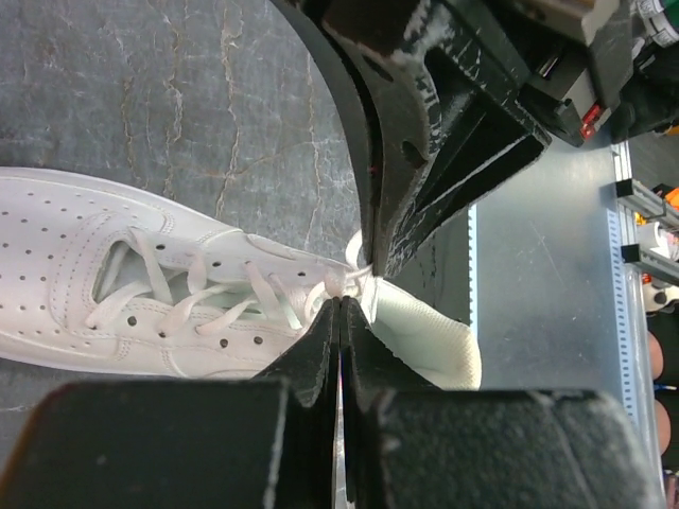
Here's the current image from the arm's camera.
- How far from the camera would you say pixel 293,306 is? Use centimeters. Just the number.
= 18.4
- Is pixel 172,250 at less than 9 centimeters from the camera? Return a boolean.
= false
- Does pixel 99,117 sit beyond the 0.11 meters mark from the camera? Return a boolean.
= true
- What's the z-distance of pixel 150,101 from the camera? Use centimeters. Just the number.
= 26.2
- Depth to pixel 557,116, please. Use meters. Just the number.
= 0.100
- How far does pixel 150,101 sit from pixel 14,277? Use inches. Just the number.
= 5.8
